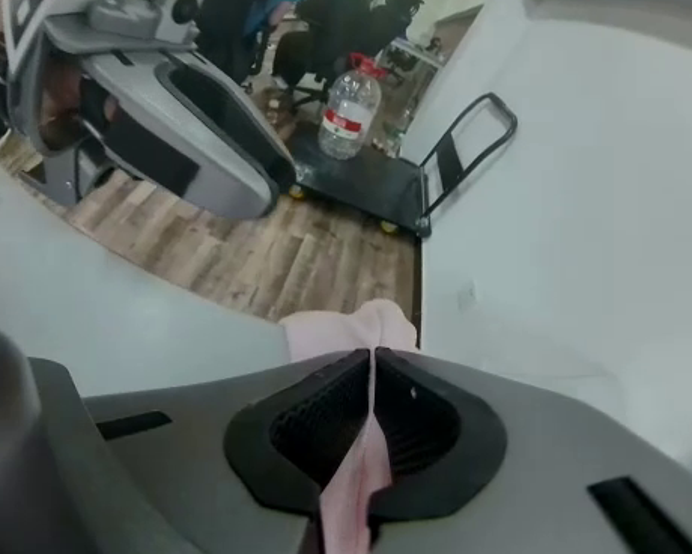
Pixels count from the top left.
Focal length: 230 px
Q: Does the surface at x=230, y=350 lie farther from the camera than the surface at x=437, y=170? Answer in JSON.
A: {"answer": false}
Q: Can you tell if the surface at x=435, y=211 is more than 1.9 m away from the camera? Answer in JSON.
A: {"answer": false}
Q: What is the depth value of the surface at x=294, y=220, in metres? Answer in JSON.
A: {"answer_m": 1.071}
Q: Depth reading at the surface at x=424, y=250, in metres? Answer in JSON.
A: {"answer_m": 1.098}
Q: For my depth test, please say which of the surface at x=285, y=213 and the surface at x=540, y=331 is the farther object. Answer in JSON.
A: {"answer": "surface at x=285, y=213"}
